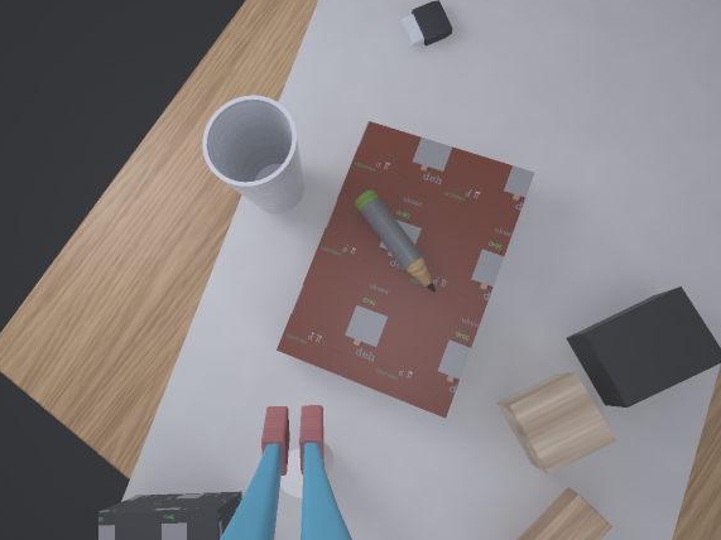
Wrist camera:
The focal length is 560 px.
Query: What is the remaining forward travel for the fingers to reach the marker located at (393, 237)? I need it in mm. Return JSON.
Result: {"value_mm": 255}
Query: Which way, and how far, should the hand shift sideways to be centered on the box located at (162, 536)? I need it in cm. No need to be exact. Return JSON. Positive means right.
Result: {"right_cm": -10}
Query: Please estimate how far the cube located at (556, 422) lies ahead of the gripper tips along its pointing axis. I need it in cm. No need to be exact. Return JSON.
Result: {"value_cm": 18}
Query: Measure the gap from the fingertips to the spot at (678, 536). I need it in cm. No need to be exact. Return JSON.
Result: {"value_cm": 37}
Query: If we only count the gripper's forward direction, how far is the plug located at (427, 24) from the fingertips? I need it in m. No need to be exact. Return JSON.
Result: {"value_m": 0.38}
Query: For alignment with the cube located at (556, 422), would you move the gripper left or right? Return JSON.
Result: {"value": "right"}
